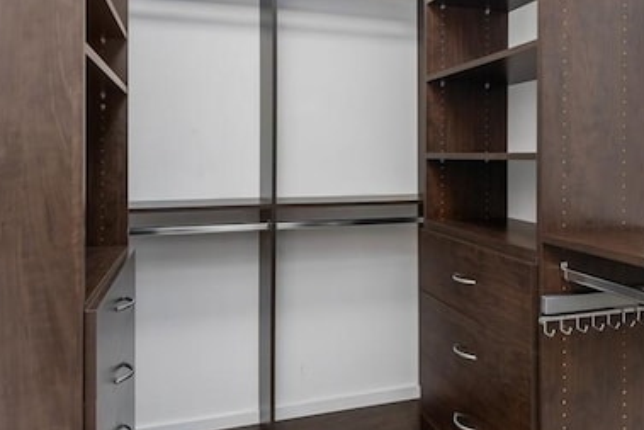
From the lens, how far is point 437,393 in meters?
1.92

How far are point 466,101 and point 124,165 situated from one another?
4.31ft

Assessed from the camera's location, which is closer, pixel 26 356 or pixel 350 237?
pixel 26 356

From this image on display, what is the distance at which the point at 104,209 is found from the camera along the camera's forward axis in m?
1.78

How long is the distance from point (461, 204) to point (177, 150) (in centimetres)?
127

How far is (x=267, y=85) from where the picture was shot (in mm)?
2215

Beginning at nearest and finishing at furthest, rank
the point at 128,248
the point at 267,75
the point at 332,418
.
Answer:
1. the point at 128,248
2. the point at 267,75
3. the point at 332,418

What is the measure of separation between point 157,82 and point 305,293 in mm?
1209

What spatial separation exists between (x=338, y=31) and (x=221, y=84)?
24.8 inches

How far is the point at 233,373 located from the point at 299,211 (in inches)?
33.9

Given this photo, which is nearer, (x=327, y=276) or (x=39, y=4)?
(x=39, y=4)

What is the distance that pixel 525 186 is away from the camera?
2.03 metres

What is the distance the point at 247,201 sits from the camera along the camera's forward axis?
246 centimetres

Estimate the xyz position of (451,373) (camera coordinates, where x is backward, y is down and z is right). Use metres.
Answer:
(-1.81, 0.52, 0.44)

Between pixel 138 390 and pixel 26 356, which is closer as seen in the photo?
pixel 26 356

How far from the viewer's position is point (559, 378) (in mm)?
1402

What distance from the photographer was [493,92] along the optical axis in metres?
2.10

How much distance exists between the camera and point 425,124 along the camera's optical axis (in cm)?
201

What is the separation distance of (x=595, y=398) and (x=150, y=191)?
1.87 m

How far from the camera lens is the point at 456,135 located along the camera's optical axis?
81.2 inches

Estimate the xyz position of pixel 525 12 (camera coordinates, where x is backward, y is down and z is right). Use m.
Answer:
(-1.97, -0.80, 0.81)

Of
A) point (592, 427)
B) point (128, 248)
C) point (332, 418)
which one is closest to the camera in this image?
point (592, 427)

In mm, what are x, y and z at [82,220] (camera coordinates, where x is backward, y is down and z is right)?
(-1058, 6, -471)
